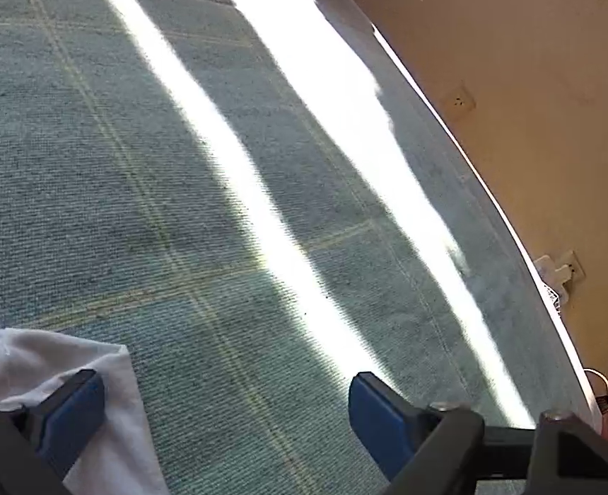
How do the spot at pixel (x=375, y=96) and the spot at pixel (x=514, y=39) compare, which is closer to the camera?
When the spot at pixel (x=375, y=96) and the spot at pixel (x=514, y=39) are compared by distance to the camera, the closer is the spot at pixel (x=375, y=96).
Range to the spot at pixel (x=552, y=158)?
The estimated depth of the spot at pixel (x=552, y=158) from the camera is 53.6 in.
Could you estimate how far the spot at pixel (x=423, y=454) is from the camera?
The camera is separated from the spot at pixel (x=423, y=454) by 3.3 in.
Relative to the camera, is the spot at pixel (x=530, y=3) farther off than the spot at pixel (x=338, y=399)? (yes/no)
Yes.
